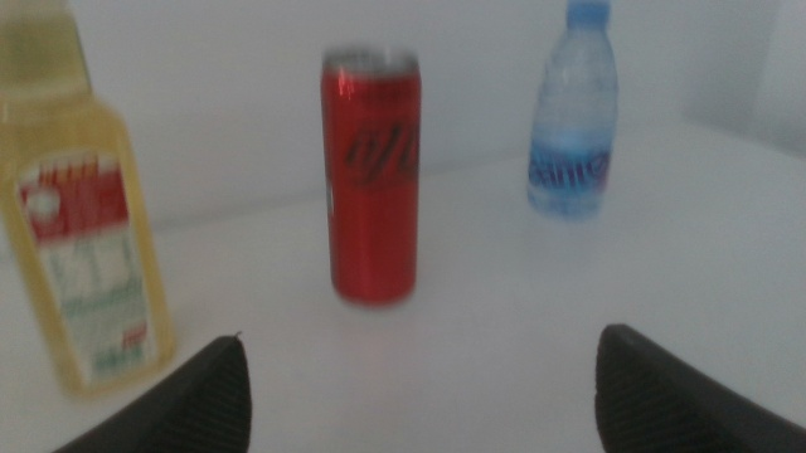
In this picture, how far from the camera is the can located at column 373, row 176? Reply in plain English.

About 12.5 inches.

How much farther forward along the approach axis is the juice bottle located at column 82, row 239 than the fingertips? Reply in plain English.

About 5.4 inches, forward only.

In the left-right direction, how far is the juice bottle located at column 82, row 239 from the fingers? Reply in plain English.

My estimate is 5.8 inches to the left.

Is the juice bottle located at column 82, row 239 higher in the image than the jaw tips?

Yes.

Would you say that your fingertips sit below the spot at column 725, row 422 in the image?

No.

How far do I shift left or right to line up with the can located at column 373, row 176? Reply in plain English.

Close to 0.8 inches to the left.

